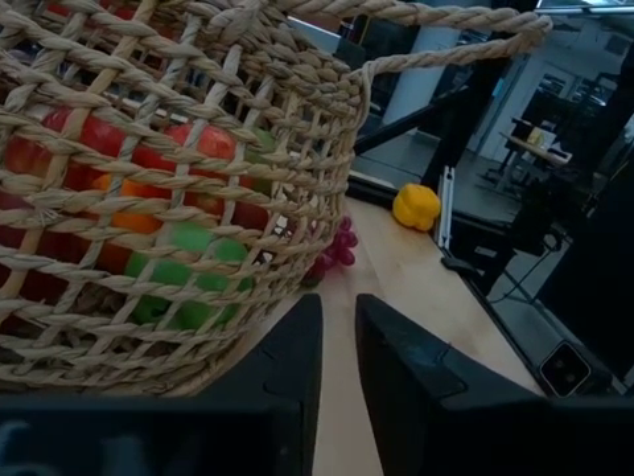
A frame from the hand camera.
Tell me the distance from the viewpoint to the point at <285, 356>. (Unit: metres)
0.070
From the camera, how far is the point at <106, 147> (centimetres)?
18.6
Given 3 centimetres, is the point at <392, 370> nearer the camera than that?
No.
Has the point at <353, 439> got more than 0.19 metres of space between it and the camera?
Yes.
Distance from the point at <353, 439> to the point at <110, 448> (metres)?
0.277
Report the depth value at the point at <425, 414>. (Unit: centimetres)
6.3
